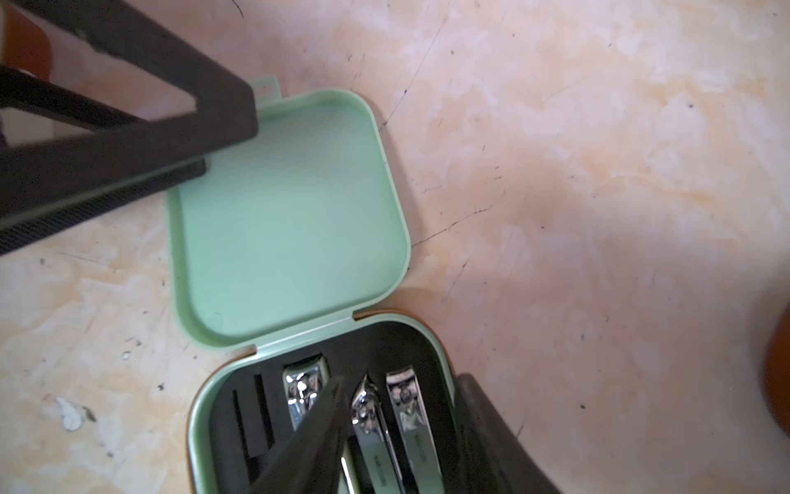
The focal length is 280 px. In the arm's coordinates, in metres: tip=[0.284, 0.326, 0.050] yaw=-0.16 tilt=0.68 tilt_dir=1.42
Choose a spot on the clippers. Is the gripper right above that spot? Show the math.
Clippers: pixel (403, 411)
Going straight down, the gripper lands at: (396, 382)
Gap right in the image ≈ 0.004 m
Gap up in the image ≈ -0.011 m
Image right, in the arm's axes = (cos(yaw), sin(yaw)) = (cos(-0.16), sin(-0.16)) = (0.987, -0.159)
Image up, in the arm's axes = (-sin(yaw), cos(yaw)) = (0.159, 0.987)
Move = gap right * image right + gap up * image up = 0.004 * (0.987, -0.159) + (-0.011) * (0.159, 0.987) = (0.002, -0.011) m
New position = tip + move = (0.284, 0.326) + (0.002, -0.011) = (0.286, 0.315) m
Distance to move = sqrt(0.002^2 + (-0.011)^2) = 0.011 m
Lined up (within 0.02 m)? 0.011 < 0.02, so yes
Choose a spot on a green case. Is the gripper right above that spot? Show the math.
Green case: pixel (290, 214)
Going straight down, the gripper lands at: (396, 382)
Gap right in the image ≈ -0.054 m
Gap up in the image ≈ 0.073 m
Image right, in the arm's axes = (cos(yaw), sin(yaw)) = (cos(-0.16), sin(-0.16)) = (0.987, -0.159)
Image up, in the arm's axes = (-sin(yaw), cos(yaw)) = (0.159, 0.987)
Move = gap right * image right + gap up * image up = -0.054 * (0.987, -0.159) + 0.073 * (0.159, 0.987) = (-0.042, 0.081) m
New position = tip + move = (0.284, 0.326) + (-0.042, 0.081) = (0.242, 0.407) m
Distance to move = sqrt((-0.042)^2 + 0.081^2) = 0.091 m
Lined up (within 0.02 m)? 0.091 >= 0.02, so no
